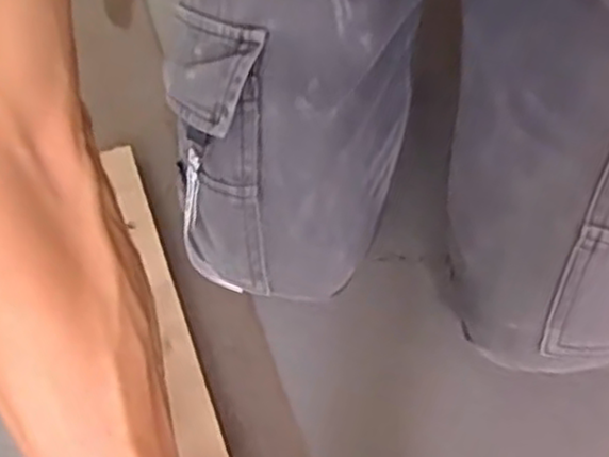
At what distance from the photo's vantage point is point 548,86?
1.523 ft

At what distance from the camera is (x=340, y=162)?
48.2 centimetres

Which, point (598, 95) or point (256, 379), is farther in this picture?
point (256, 379)

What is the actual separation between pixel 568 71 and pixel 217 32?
0.19m

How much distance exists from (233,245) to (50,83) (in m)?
0.24

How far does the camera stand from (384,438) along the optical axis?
1.723 feet

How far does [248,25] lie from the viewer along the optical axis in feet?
1.50

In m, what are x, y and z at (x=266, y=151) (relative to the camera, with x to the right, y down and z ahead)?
(-0.024, -0.044, 0.473)

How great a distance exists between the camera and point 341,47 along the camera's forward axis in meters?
0.46

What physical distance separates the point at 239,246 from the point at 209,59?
11.3 centimetres

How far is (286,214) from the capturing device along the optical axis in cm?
48.1

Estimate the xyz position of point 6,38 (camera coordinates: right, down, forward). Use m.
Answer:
(-0.093, -0.059, 0.246)

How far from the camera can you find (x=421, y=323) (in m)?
0.58

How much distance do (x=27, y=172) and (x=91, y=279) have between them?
4.5cm

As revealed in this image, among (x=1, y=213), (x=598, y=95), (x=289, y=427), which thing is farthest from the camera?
(x=289, y=427)

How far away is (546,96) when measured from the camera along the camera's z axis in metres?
0.47

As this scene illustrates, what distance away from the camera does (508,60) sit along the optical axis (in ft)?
1.59

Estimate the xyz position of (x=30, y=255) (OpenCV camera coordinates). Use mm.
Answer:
(-99, 9, 276)

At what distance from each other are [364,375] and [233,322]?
0.10 meters

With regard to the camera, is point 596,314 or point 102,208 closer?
point 102,208

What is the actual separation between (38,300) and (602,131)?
313mm

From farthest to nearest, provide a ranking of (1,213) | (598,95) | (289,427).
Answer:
(289,427) > (598,95) > (1,213)

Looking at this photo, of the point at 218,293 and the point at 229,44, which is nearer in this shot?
the point at 229,44
